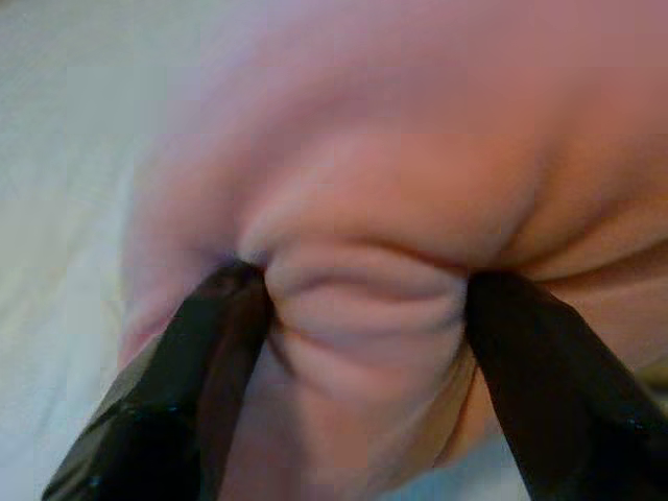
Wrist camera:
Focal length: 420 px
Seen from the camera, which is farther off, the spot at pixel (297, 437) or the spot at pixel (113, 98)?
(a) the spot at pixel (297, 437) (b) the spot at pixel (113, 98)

b

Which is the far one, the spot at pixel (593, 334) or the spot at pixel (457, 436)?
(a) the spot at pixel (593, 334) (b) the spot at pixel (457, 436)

b

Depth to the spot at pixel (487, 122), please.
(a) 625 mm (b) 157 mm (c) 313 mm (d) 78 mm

d

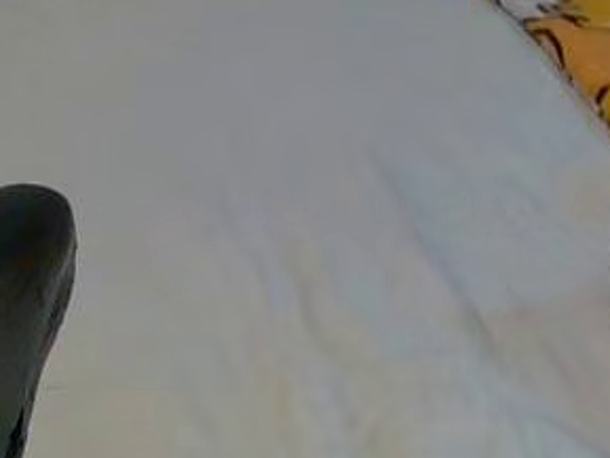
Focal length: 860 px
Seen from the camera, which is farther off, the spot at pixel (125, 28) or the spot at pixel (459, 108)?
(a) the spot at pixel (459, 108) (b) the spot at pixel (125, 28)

b

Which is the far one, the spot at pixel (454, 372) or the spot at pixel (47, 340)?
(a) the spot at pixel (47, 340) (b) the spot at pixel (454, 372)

b

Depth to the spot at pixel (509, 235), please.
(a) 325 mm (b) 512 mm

b

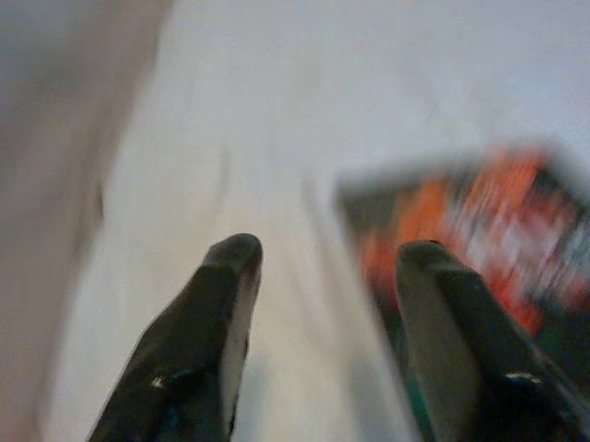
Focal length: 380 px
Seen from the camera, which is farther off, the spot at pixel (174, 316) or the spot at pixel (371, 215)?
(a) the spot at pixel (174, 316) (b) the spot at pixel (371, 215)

b

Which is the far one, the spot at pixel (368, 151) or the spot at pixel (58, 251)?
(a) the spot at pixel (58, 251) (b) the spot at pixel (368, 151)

b

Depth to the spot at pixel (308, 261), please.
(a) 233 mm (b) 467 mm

a

